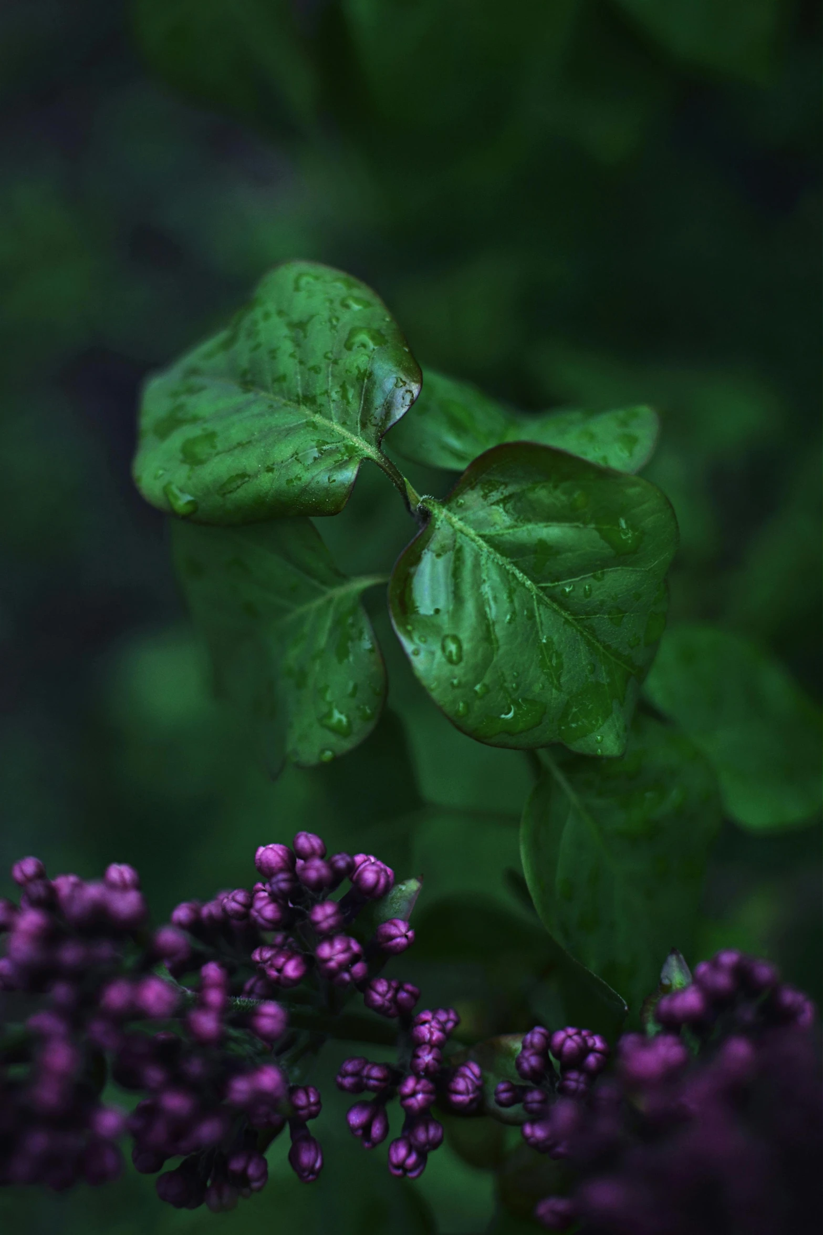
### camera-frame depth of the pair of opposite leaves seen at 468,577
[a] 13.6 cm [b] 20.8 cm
[b] 20.8 cm

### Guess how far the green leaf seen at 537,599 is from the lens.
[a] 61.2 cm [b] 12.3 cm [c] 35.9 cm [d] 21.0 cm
[d] 21.0 cm

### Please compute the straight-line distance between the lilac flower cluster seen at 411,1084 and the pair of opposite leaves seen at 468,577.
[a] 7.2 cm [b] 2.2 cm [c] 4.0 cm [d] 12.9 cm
[a] 7.2 cm

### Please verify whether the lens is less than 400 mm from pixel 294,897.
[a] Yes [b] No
[a] Yes

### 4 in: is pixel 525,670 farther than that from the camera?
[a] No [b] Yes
[b] Yes

